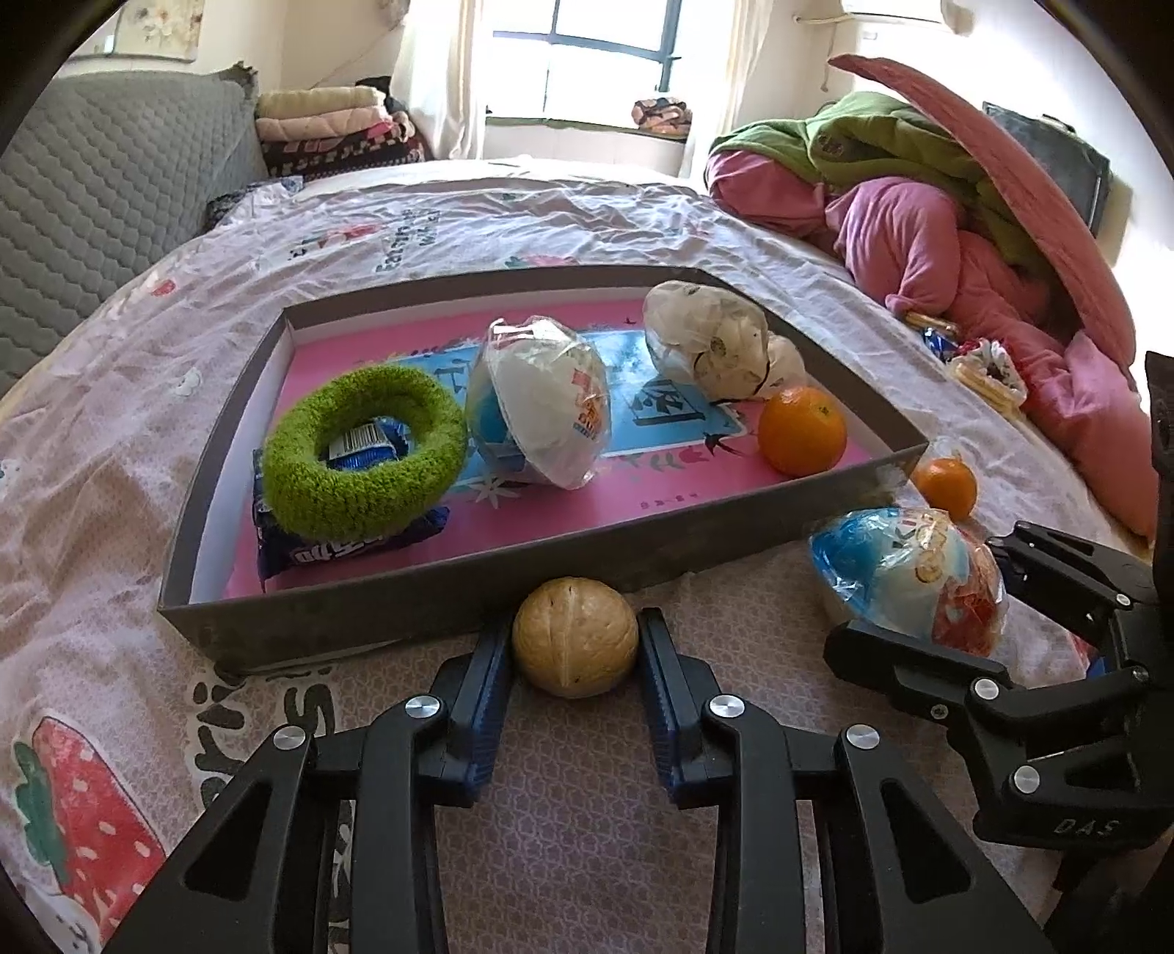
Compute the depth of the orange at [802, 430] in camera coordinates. Its depth is about 16.5 centimetres.
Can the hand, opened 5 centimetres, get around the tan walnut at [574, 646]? yes
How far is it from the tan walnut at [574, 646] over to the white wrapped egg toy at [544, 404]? ~7.3 centimetres
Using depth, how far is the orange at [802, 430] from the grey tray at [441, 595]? It comes to 14.6 centimetres.
